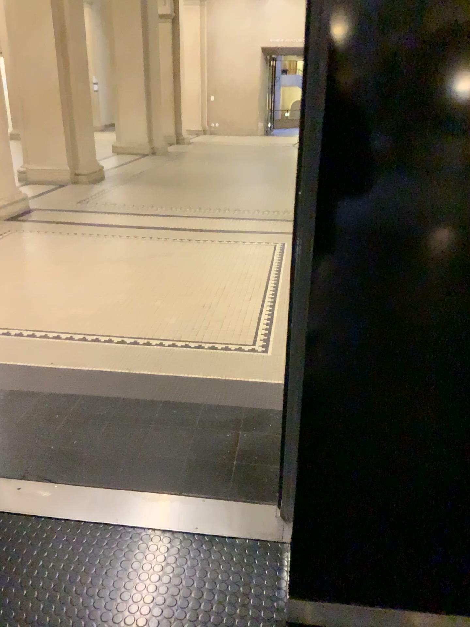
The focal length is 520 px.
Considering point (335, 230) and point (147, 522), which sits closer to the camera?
point (335, 230)

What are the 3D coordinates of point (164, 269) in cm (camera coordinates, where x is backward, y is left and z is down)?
(-438, 59, -31)

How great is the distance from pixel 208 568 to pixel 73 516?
20.5 inches

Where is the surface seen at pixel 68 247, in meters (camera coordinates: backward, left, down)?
(-4.96, 1.58, -0.56)

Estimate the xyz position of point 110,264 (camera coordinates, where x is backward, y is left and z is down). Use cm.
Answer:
(-450, 107, -36)

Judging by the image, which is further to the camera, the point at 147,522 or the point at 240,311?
the point at 240,311

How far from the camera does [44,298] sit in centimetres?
375

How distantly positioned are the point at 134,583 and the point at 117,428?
794 millimetres

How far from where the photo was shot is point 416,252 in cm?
105

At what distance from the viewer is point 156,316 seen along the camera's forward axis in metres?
3.48

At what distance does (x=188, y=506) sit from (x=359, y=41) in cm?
156

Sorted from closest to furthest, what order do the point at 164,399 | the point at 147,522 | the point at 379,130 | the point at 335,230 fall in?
the point at 379,130 < the point at 335,230 < the point at 147,522 < the point at 164,399

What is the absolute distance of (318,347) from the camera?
1145mm

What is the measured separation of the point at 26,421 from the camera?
234 cm

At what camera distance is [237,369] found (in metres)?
2.81

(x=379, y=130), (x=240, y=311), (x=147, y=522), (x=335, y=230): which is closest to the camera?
(x=379, y=130)

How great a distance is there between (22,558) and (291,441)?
95 cm

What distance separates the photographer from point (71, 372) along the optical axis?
2.74 meters

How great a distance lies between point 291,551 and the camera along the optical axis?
4.89ft

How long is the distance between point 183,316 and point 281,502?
1.85 m

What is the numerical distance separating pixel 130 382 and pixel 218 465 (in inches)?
31.3

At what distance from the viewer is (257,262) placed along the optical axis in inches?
180

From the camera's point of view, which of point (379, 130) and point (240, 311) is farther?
point (240, 311)
